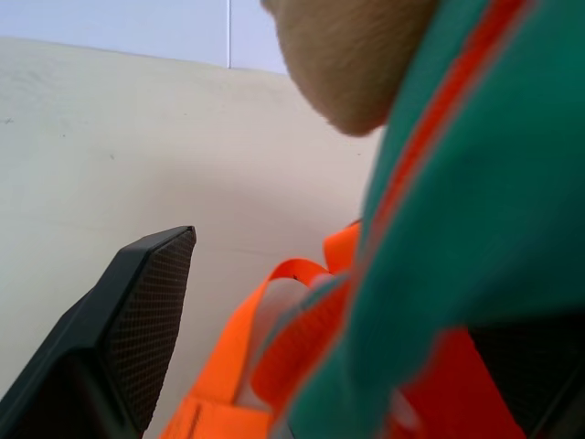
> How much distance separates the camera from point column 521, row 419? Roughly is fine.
That's 0.07 meters.
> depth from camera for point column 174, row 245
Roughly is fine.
0.09 meters from the camera.
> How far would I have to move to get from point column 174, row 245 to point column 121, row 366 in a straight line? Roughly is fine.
The distance is about 0.03 meters.
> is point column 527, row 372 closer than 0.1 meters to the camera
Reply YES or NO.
YES
